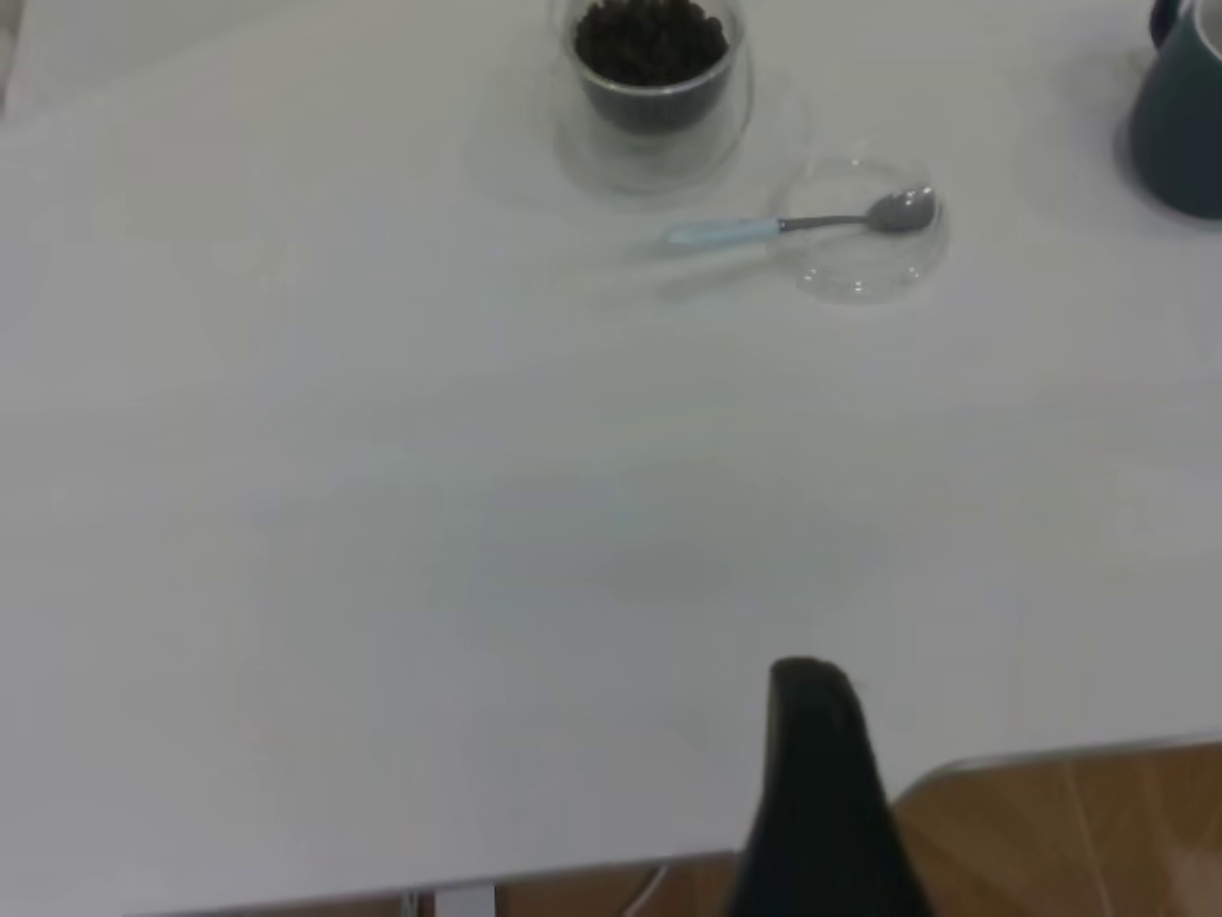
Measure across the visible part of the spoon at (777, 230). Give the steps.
Actual span: about 12.9 cm
Edges: (680, 246), (936, 206)
Span in pixels = sqrt((936 - 680)^2 + (246 - 206)^2) = 259 px
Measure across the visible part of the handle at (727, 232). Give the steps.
Actual span: about 5.8 cm
Edges: (665, 235), (779, 230)
Span in pixels = sqrt((779 - 665)^2 + (235 - 230)^2) = 114 px
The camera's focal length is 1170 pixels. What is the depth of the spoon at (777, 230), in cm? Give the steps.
Distance = focal length * actual span / span in pixels = 1170 * 12.9 / 259 = 58.3 cm
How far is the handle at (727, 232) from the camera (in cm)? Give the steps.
Distance = focal length * actual span / span in pixels = 1170 * 5.8 / 114 = 59.5 cm
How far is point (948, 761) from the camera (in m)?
0.471
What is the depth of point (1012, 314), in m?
0.562
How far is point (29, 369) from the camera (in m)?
0.584
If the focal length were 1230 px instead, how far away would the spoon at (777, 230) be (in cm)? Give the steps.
Distance = focal length * actual span / span in pixels = 1230 * 12.9 / 259 = 61.3 cm
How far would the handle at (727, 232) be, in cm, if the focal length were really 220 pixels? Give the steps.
Distance = focal length * actual span / span in pixels = 220 * 5.8 / 114 = 11.2 cm
